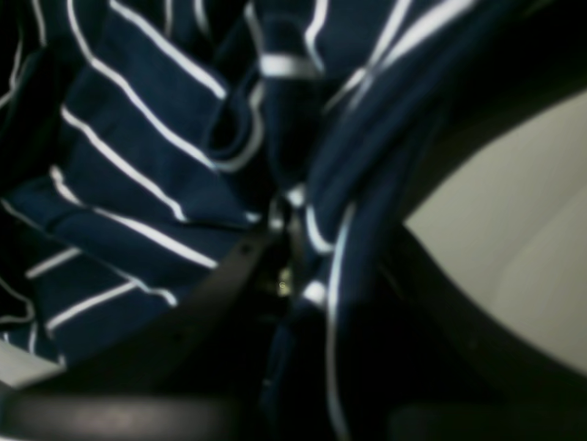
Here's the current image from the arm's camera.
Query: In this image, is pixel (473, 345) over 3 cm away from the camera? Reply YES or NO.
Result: YES
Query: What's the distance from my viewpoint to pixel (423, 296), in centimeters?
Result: 6.6 cm
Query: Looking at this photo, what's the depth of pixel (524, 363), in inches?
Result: 1.9 in
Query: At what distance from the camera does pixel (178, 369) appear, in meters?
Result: 0.052 m
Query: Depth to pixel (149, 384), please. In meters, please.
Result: 0.049 m
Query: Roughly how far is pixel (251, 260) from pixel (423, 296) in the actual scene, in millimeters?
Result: 40 mm
